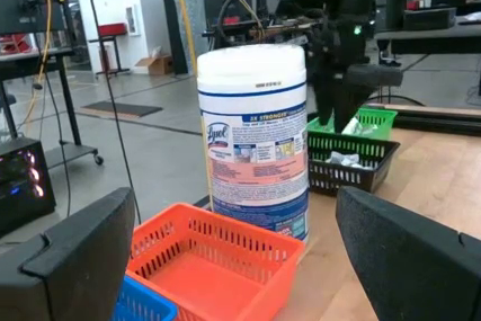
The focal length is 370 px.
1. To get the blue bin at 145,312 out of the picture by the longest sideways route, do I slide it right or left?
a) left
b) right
b)
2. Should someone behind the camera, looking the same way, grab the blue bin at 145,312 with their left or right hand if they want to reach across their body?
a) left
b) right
b)
